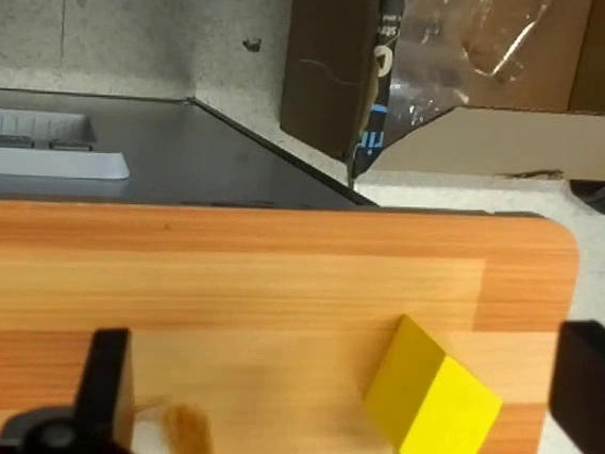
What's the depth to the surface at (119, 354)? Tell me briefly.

Its depth is about 13.7 centimeters.

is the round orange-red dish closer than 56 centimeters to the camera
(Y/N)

I can't spot any round orange-red dish.

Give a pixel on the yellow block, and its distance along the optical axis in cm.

(434, 406), 25.4 centimeters

